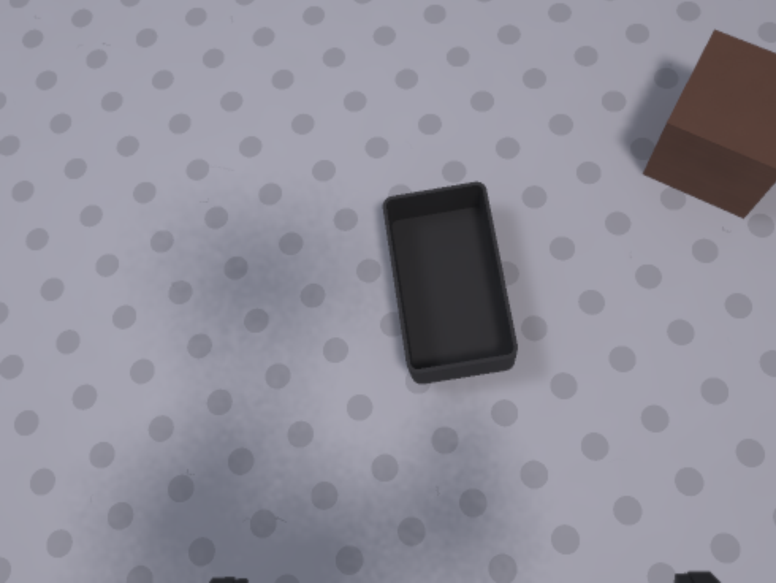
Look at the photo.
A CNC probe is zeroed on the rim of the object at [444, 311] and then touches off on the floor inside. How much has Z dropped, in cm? 2.3
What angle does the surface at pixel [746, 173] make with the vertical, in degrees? 0
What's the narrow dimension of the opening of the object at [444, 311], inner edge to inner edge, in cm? 4.0
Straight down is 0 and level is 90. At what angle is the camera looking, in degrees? 18
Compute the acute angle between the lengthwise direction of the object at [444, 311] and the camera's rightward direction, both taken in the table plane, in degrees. 82
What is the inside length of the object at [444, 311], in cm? 7.2
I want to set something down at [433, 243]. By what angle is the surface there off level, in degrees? 0
